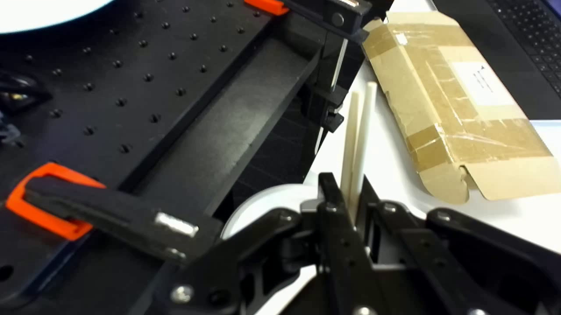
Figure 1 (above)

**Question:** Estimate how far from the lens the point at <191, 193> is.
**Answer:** 18.3 centimetres

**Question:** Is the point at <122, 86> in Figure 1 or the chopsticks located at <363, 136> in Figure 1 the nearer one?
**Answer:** the chopsticks located at <363, 136> in Figure 1

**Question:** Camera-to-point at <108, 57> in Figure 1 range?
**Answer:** 21.8 centimetres

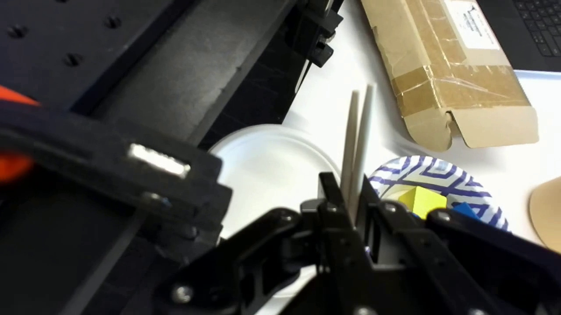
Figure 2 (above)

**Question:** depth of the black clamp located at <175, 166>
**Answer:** 8.9 centimetres

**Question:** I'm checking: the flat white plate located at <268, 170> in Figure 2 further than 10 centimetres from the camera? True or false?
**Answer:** true

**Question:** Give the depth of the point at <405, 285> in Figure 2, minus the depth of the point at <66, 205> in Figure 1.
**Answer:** -5.0 centimetres

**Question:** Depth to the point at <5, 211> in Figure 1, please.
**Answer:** 15.5 centimetres

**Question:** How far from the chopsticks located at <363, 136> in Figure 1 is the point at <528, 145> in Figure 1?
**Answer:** 31.0 centimetres

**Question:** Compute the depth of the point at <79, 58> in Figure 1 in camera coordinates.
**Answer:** 21.5 centimetres

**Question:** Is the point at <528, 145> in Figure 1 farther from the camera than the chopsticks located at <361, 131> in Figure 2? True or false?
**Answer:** true

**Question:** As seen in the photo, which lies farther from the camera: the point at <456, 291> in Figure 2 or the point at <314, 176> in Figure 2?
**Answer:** the point at <314, 176> in Figure 2

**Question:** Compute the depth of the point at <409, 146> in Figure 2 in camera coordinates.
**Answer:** 34.7 centimetres

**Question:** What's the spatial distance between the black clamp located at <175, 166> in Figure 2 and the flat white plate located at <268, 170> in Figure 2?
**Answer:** 21.2 centimetres

